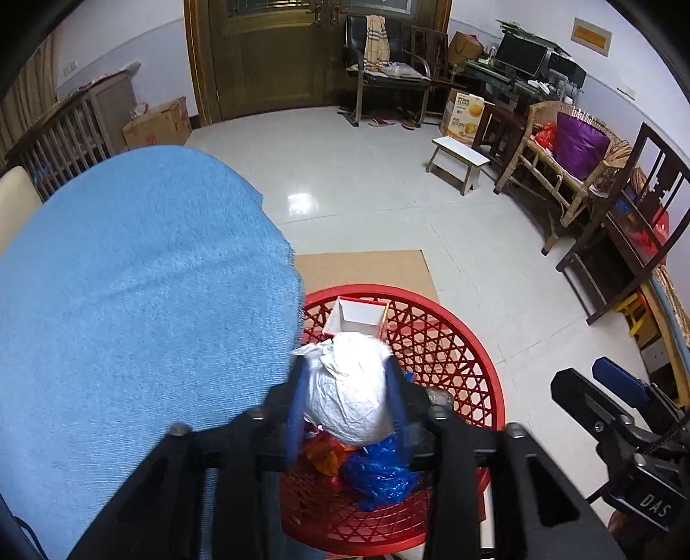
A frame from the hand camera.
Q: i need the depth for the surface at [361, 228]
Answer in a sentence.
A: Its depth is about 109.4 cm.
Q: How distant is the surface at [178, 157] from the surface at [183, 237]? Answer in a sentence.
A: I'd say 20.6 cm.
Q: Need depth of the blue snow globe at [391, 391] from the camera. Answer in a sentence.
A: I can't tell, because I don't see any blue snow globe.
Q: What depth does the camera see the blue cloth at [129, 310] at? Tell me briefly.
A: About 17.1 cm.
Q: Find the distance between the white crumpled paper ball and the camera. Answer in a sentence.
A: It's 9.8 cm away.
